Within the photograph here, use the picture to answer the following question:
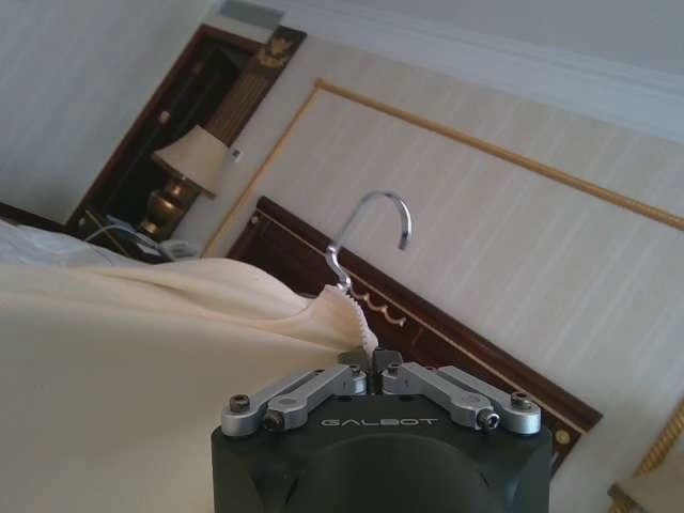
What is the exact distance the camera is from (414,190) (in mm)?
2151

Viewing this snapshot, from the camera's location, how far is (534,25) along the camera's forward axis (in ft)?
6.346

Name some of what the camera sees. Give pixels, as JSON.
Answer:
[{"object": "hook", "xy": [405, 221]}]

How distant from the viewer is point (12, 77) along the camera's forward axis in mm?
2803

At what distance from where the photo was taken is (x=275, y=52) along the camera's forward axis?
9.601ft

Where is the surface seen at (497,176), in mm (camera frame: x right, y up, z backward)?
(721, 401, -1979)

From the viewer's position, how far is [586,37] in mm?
1834

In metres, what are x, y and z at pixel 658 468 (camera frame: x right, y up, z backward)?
(0.945, -0.622, -1.257)

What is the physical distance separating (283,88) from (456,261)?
173.0 cm

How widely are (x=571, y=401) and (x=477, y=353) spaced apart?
374mm

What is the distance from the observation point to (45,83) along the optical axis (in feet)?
9.653

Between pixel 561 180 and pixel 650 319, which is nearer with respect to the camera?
pixel 650 319

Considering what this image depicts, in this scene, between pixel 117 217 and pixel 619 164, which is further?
pixel 117 217

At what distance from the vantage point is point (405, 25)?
247.6cm

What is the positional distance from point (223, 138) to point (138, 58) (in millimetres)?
1152

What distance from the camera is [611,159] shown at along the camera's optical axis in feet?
5.854

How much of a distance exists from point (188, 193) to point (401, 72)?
1497 mm

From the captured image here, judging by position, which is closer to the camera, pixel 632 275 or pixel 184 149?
pixel 632 275
